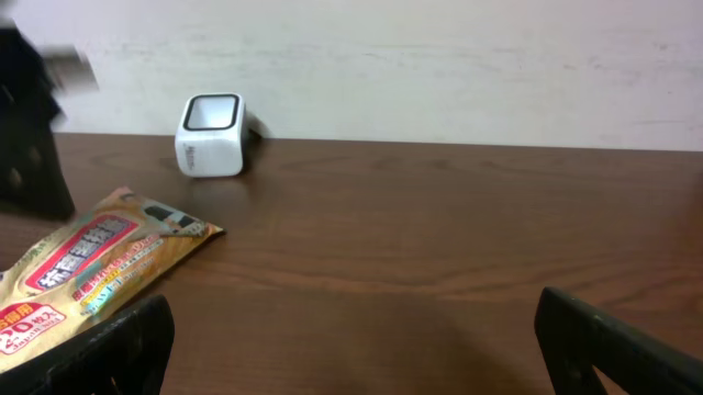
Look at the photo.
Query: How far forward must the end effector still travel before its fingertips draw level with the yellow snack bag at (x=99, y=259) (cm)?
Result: It's 18.3 cm.
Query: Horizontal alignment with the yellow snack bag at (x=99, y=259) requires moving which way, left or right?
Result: Left, as far as I can tell.
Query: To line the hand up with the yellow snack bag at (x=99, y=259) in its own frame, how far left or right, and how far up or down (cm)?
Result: You'd move 21.7 cm to the left and 10.6 cm down.
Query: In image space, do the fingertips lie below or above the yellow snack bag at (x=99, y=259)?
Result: The fingertips appear below the yellow snack bag at (x=99, y=259) in the frame.
